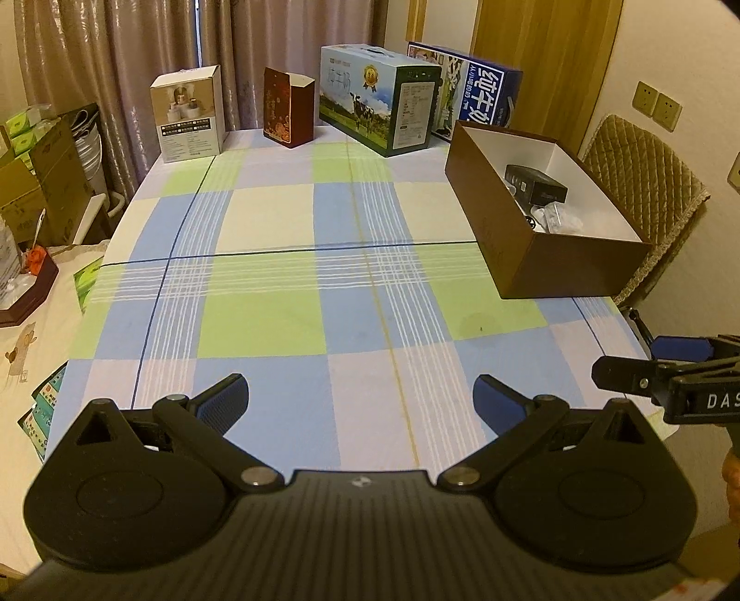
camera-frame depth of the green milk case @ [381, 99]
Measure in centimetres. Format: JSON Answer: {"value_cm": 59.9}
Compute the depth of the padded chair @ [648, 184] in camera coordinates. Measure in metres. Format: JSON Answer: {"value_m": 0.645}
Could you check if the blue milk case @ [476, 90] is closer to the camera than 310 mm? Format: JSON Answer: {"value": false}
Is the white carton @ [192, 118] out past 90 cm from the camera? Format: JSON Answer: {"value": false}
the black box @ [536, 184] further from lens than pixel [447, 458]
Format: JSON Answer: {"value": true}
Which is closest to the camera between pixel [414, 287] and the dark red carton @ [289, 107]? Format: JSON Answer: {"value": "pixel [414, 287]"}
